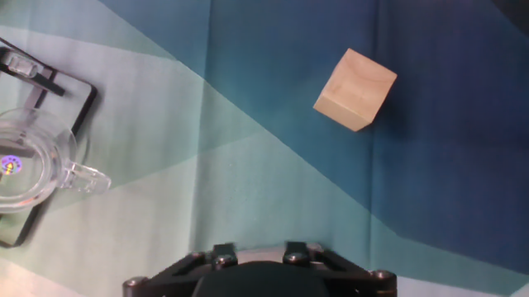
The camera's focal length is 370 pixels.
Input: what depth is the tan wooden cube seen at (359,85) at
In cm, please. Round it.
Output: Roughly 39 centimeters from the viewpoint.
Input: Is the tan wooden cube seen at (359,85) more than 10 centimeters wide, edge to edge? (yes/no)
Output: No.
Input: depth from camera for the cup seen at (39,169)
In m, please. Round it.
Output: About 0.30 meters.
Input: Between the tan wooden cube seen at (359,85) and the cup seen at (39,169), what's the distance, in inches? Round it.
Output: ~12 inches
